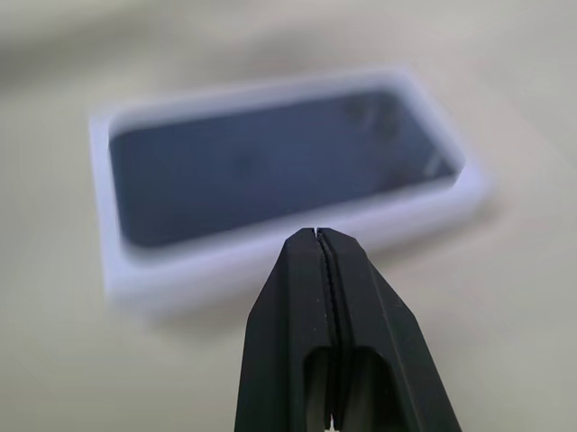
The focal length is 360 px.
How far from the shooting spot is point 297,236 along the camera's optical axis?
3.45 inches

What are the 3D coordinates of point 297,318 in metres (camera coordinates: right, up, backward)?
(0.002, -0.018, -0.061)

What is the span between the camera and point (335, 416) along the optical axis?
65 millimetres

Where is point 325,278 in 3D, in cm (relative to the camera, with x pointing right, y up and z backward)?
(0.8, -1.3, -7.1)

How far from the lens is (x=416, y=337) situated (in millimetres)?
62

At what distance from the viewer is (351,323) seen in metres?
0.060

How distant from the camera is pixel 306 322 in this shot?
2.38 inches

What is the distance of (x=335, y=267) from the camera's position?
7.2cm

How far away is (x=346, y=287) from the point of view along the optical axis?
2.62 inches

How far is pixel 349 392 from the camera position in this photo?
62mm

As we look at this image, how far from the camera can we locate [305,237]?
0.284 ft

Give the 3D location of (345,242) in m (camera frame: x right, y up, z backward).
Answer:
(0.014, -0.006, -0.081)

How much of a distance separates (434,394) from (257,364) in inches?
1.10

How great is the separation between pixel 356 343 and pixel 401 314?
0.013m
